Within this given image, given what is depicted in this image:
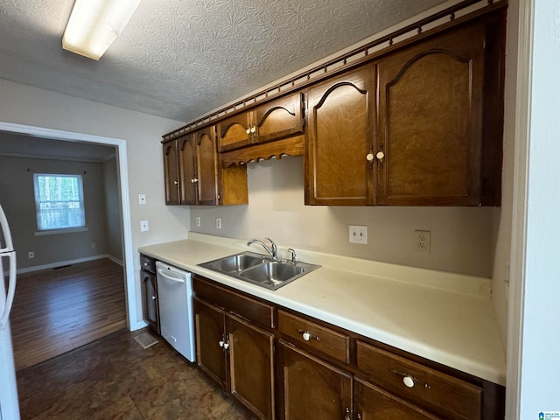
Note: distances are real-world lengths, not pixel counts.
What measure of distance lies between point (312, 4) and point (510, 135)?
105 centimetres

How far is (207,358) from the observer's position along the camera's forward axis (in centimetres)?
171

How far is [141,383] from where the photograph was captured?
5.81ft

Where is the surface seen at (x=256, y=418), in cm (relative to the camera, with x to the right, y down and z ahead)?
(-14, 130, 144)

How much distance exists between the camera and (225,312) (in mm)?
1509

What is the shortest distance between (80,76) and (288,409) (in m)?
2.64

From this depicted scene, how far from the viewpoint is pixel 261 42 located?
141cm

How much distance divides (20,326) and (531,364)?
4.14m

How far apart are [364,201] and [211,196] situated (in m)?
1.39

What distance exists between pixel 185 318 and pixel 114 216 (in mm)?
4693

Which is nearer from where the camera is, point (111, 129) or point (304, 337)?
point (304, 337)

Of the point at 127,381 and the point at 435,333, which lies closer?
the point at 435,333

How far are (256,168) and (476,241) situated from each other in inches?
63.5

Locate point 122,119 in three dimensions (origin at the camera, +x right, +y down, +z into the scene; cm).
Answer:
(-162, -93, 238)

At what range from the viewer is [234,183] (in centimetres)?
210

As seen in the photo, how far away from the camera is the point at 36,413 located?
4.99ft

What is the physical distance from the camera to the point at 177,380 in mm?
1798

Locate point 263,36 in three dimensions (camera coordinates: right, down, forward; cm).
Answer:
(-9, -102, 135)

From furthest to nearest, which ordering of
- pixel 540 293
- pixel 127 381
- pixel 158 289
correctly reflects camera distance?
pixel 158 289, pixel 127 381, pixel 540 293

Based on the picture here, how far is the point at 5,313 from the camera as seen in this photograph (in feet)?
3.95

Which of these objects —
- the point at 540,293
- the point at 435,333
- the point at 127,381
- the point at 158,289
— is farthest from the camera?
the point at 158,289

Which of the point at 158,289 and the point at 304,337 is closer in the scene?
the point at 304,337

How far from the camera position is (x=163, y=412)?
1525 mm
